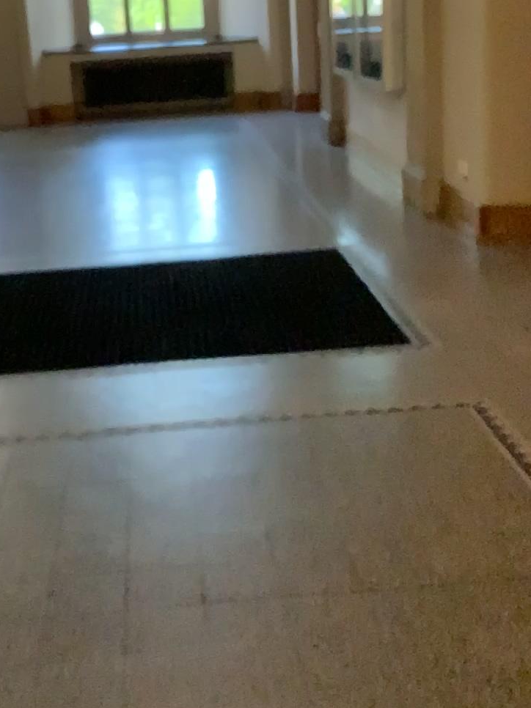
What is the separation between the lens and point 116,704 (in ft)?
8.58

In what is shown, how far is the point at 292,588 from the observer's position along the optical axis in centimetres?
307

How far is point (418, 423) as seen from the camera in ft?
13.5

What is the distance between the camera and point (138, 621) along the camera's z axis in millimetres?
2940

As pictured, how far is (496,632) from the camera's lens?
2843 mm

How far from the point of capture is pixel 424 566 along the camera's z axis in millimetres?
3155

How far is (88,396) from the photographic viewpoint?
4538 mm

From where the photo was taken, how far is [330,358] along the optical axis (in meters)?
4.81
